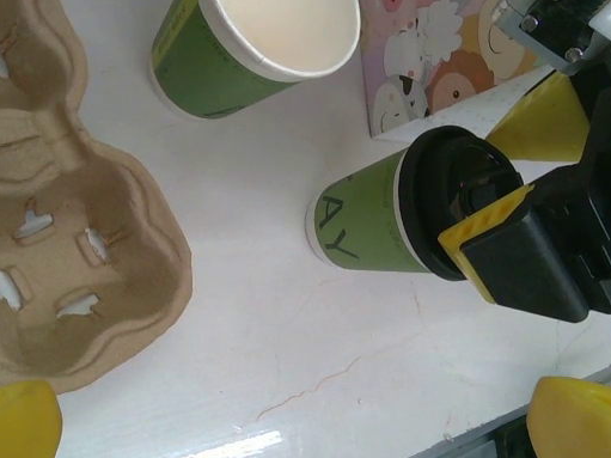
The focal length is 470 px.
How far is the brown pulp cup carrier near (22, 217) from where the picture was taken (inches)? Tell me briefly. 8.7in from the camera.
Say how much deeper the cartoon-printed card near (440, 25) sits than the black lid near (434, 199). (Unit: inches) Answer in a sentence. The cartoon-printed card near (440, 25) is farther by 3.5in.
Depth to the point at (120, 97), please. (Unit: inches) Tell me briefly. Roughly 10.7in from the viewpoint.
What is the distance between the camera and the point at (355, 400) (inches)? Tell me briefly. Around 13.8in.
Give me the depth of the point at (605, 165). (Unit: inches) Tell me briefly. 6.9in or so.
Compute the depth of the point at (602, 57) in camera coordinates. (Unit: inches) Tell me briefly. Depth: 8.9in.
